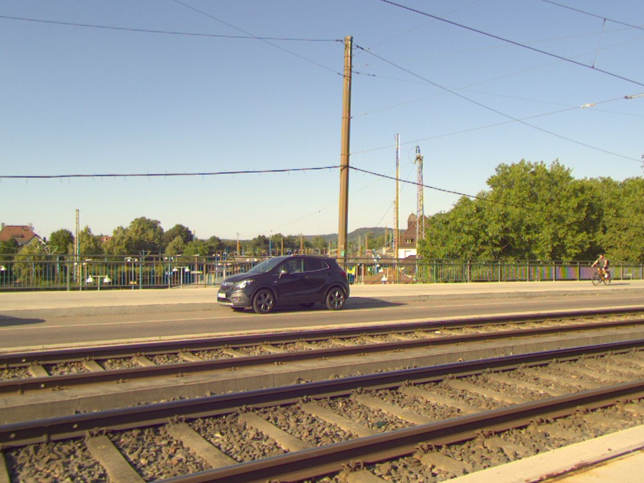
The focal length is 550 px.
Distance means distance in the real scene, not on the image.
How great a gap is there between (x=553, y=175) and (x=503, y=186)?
662 cm

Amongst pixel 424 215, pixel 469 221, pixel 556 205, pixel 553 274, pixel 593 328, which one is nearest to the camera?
pixel 593 328

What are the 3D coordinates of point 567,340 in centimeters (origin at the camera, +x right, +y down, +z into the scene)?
(386, 150, 909)

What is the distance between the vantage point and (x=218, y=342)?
8.09m

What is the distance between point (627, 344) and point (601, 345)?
68cm

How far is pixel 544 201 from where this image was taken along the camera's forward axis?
259 ft

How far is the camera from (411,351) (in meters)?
7.15

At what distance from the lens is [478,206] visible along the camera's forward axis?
131 ft

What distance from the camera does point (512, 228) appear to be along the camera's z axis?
1514 inches

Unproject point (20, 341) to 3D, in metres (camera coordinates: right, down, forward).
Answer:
(-5.13, 1.63, 8.88)

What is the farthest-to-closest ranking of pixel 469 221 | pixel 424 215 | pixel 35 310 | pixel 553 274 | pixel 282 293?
pixel 424 215 > pixel 469 221 > pixel 553 274 > pixel 282 293 > pixel 35 310

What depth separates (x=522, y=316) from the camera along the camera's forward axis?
12.5 metres

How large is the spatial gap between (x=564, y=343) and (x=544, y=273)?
1095 inches

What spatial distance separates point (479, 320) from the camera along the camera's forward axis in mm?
11642

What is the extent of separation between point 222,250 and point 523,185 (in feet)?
217

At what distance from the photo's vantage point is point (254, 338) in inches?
333

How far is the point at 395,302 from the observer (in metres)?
18.8

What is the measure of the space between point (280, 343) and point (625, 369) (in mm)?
4588

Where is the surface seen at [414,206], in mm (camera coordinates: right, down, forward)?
(8516, -3103, 52278)

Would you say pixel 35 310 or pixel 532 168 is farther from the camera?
pixel 532 168

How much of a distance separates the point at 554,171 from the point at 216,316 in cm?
7627

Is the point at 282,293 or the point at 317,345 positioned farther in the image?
the point at 282,293
